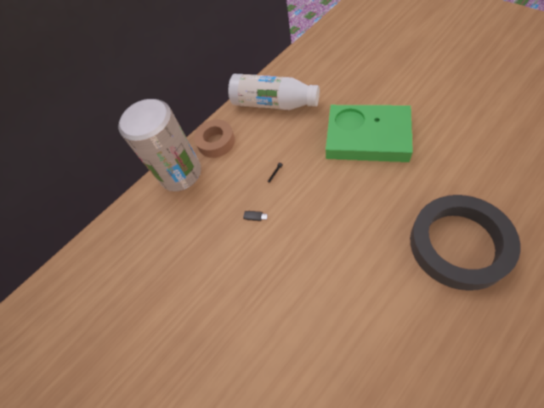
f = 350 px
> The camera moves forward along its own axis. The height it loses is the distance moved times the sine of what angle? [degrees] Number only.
59
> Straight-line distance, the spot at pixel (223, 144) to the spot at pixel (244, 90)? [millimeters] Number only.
93
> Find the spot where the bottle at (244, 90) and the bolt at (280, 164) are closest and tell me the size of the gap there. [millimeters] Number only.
94
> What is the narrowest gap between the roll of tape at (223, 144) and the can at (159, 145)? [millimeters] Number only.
12
